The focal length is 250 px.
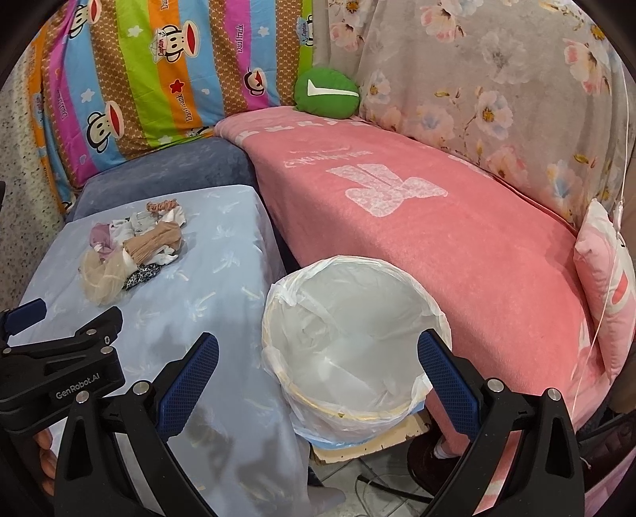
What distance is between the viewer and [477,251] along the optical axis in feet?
1.27

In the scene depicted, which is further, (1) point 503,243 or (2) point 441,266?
(1) point 503,243

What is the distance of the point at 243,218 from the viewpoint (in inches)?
18.85

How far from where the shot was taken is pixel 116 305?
29.7 centimetres

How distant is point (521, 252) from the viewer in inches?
15.39

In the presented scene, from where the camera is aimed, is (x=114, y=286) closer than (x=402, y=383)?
Yes

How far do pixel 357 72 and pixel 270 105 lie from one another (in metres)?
0.49

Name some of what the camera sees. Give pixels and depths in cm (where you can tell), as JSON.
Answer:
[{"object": "pink pillow", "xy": [608, 286]}, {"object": "white plastic liner", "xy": [350, 346], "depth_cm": 49.7}, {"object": "light blue palm-print table", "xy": [223, 310], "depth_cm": 31.8}, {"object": "green cushion", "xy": [326, 94], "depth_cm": 103.0}, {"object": "pink blanket", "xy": [398, 223], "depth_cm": 42.9}]

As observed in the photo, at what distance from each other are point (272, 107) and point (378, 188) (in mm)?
935

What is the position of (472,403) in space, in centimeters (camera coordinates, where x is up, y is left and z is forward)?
(-4.5, -5.1, 6.1)

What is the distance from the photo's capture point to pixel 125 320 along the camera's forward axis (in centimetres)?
28.1

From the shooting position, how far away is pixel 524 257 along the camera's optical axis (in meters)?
0.38

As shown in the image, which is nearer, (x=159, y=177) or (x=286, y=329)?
(x=286, y=329)

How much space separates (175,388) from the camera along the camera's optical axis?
0.225ft

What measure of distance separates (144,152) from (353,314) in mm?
1113

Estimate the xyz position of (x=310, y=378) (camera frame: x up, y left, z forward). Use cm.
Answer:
(-22.6, 1.9, 46.8)

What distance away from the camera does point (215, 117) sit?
0.94 meters

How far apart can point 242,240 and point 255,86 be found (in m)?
0.98
